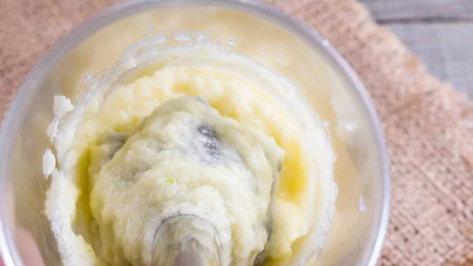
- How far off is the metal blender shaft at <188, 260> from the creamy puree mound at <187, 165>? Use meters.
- Roughly 0.036 m.
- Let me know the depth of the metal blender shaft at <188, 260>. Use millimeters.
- 231 mm or so.
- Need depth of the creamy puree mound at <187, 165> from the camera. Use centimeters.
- It's 25.7 cm away.
